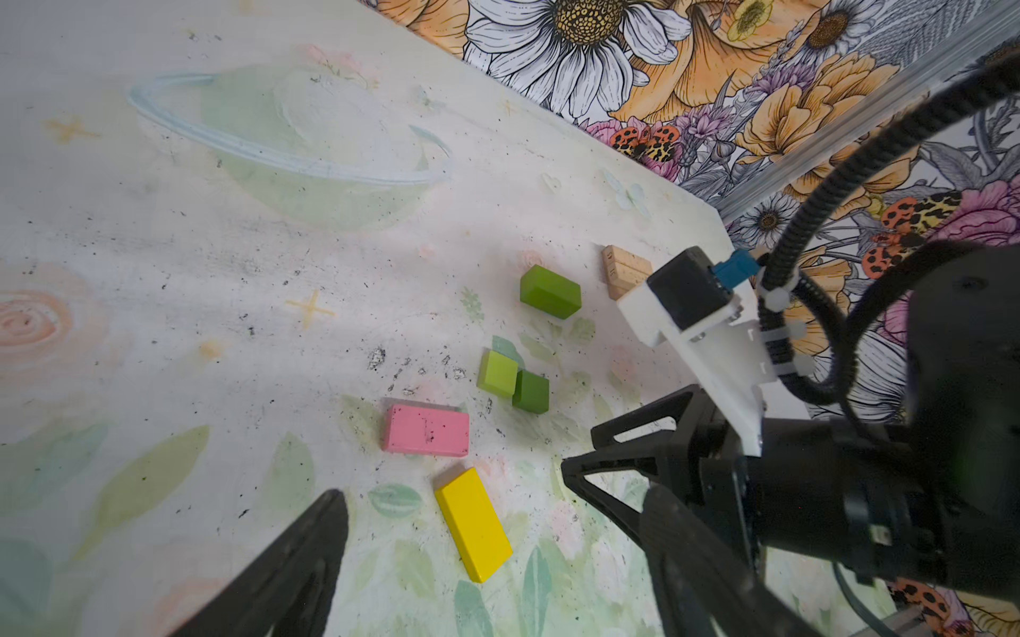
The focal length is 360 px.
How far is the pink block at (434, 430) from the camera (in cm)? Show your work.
True size ≈ 6.0 cm
Edges: (388, 427), (469, 434)
Apparent size = sqrt((469 - 388)^2 + (434 - 427)^2) = 81 px
Distance = focal length * true size / apparent size = 360 * 6.0 / 81 = 26.7 cm
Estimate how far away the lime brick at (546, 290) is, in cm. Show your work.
True size ≈ 6.8 cm
Edges: (521, 279), (580, 306)
Apparent size = sqrt((580 - 521)^2 + (306 - 279)^2) = 65 px
Distance = focal length * true size / apparent size = 360 * 6.8 / 65 = 37.7 cm
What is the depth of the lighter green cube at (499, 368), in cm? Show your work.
True size ≈ 3.2 cm
Edges: (493, 393), (503, 355)
Apparent size = sqrt((503 - 493)^2 + (393 - 355)^2) = 39 px
Distance = focal length * true size / apparent size = 360 * 3.2 / 39 = 29.5 cm
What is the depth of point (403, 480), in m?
0.25
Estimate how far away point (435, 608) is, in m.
0.23
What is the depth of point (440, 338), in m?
0.31
